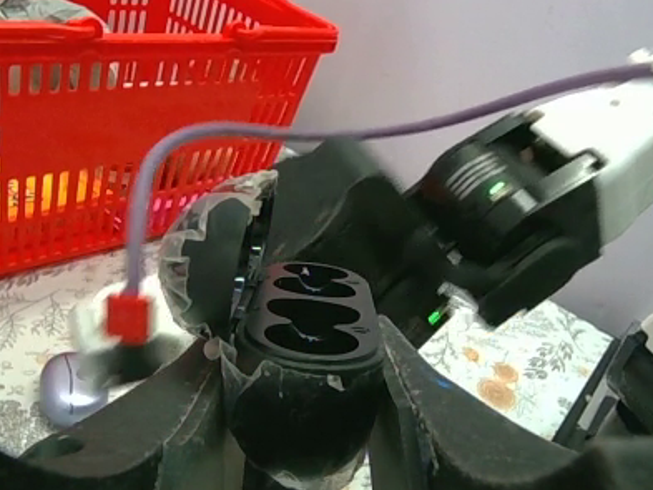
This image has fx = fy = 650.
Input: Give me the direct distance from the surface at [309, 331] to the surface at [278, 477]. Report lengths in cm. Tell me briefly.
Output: The Euclidean distance from the surface at [309, 331] to the surface at [278, 477] measures 2.5 cm.
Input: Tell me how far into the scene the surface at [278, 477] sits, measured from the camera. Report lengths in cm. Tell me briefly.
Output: The surface at [278, 477] has a depth from the camera of 9.7 cm.
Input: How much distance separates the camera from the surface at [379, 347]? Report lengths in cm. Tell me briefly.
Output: The depth of the surface at [379, 347] is 10.6 cm.
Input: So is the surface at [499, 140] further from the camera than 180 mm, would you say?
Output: yes
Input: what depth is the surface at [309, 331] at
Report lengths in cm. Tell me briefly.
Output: The estimated depth of the surface at [309, 331] from the camera is 11.1 cm.
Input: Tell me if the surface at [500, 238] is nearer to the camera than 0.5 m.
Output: yes
